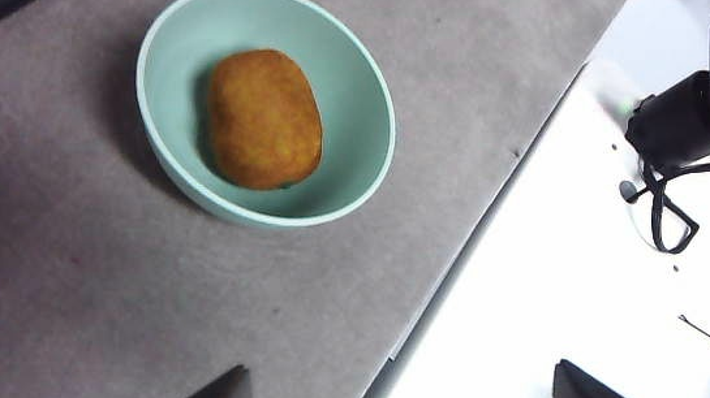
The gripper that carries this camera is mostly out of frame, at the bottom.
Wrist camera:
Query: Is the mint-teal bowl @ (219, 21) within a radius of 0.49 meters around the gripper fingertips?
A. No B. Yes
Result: B
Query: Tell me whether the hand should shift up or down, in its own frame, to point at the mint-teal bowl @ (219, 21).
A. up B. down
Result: A
